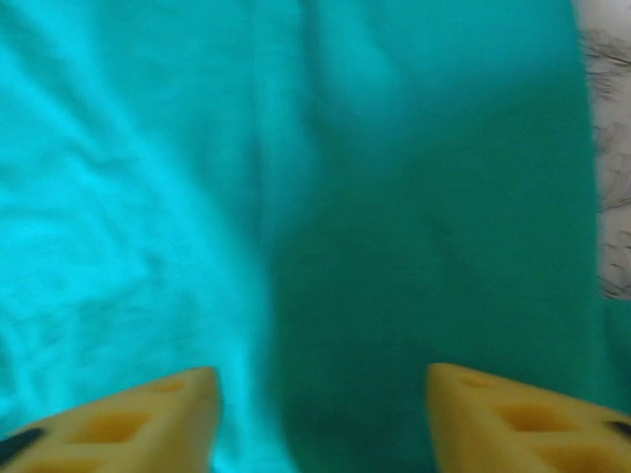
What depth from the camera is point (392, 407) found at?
0.109 m

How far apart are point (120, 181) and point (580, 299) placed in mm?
160

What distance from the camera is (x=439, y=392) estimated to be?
0.086 m

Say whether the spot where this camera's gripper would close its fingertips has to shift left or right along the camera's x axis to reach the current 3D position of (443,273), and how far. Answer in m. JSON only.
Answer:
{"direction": "right", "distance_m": 0.034}

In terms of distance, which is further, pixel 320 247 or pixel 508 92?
pixel 320 247

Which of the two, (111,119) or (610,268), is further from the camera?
(111,119)

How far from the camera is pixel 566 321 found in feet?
0.315

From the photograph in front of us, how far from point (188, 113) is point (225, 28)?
0.104 feet

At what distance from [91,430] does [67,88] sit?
0.492ft

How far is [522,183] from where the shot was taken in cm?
10.1

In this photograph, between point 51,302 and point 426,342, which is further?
point 51,302

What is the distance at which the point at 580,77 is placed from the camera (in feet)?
0.310

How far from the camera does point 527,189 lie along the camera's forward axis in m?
0.100

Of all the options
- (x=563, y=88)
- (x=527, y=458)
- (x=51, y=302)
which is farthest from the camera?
(x=51, y=302)

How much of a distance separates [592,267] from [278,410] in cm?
9.8

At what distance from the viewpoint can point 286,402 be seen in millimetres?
120

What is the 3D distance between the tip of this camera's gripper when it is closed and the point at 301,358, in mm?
29

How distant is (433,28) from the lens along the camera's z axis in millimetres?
106

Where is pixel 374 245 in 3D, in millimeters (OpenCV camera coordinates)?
(17, 3, 115)

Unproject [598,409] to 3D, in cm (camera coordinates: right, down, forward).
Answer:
(5.0, 3.1, 6.7)

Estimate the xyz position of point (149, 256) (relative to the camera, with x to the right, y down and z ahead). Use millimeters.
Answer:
(-66, 8, 149)

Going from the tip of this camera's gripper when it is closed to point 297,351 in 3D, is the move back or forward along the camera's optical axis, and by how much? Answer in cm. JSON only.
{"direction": "forward", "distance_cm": 2.9}

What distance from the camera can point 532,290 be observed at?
0.327ft

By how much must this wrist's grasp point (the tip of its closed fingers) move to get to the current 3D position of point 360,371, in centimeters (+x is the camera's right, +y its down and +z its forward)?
(1.1, 0.5, 2.1)

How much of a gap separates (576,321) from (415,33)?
0.287ft

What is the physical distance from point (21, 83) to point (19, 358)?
0.125 m

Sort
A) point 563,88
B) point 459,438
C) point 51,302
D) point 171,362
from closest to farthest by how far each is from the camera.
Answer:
point 459,438, point 563,88, point 171,362, point 51,302
